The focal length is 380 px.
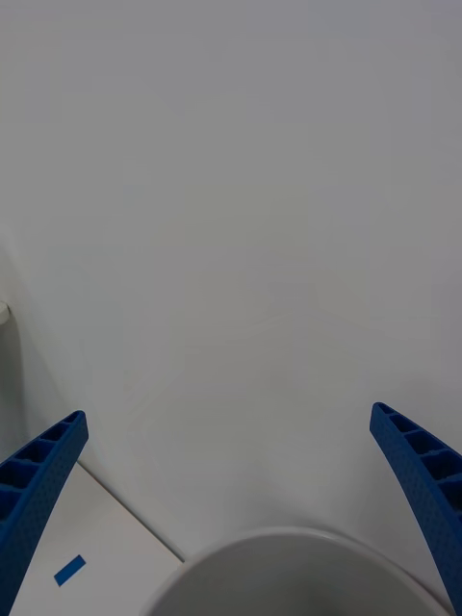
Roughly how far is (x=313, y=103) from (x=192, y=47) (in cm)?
9.0

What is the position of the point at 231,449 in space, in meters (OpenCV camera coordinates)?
(0.004, 0.121, 0.330)

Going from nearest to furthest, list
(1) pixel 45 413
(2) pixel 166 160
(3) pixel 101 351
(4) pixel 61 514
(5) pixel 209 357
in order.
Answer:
1. (2) pixel 166 160
2. (5) pixel 209 357
3. (3) pixel 101 351
4. (4) pixel 61 514
5. (1) pixel 45 413

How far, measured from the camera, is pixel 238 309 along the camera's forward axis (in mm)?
268

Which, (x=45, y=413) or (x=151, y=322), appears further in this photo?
(x=45, y=413)

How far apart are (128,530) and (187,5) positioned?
1.944ft

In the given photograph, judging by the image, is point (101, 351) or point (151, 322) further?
point (101, 351)

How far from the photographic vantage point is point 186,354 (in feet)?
1.078

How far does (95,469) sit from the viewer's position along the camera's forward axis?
0.602 m

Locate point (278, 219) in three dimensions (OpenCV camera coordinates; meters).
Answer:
(0.030, -0.053, 0.222)

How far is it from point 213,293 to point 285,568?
0.697 feet

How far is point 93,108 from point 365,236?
24.9 centimetres

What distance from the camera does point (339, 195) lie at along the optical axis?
19.3cm

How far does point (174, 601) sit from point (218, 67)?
0.338 m

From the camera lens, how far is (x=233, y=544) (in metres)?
0.271

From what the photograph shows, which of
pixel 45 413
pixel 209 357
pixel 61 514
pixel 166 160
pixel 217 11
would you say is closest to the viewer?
pixel 217 11

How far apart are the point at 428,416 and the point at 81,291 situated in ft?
1.199

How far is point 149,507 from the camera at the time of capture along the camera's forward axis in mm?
504

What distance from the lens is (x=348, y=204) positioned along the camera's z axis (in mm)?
191

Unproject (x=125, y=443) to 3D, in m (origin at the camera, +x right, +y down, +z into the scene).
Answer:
(-0.130, 0.170, 0.484)

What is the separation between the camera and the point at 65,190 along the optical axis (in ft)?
1.254

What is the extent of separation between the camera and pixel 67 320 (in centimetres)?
48.4
